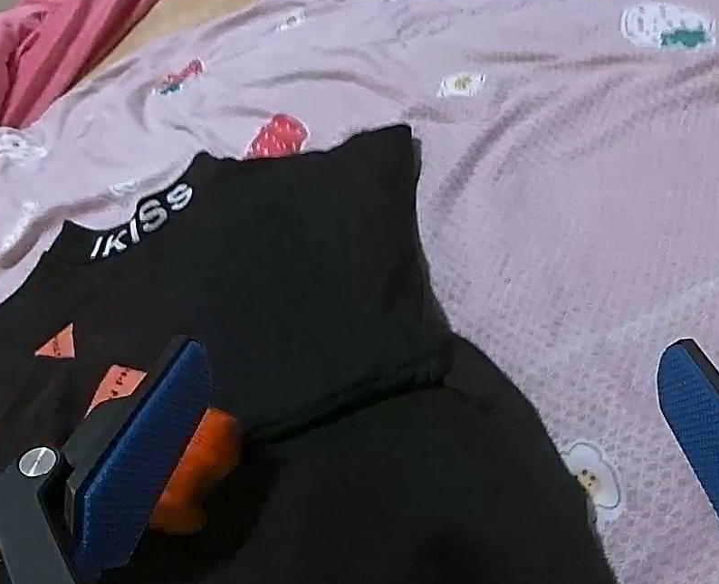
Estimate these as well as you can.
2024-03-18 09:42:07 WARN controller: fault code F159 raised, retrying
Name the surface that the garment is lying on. A pale pink patterned fabric
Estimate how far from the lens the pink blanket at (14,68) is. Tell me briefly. Roughly 84.4 centimeters.
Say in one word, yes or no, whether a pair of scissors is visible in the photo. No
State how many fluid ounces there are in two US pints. Two US pints equal 32 US fluid ounces.
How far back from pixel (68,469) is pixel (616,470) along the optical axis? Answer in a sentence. It's 8.8 centimeters farther away.
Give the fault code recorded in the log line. F159
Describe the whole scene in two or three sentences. A black garment with white lettering on its collar and orange printed shapes on its front lies on a pale pink patterned fabric. Two gripper fingers with blue pads reach in from the left and right, and something orange shows behind the left one. A brighter reddish-pink cloth is in the top left corner.
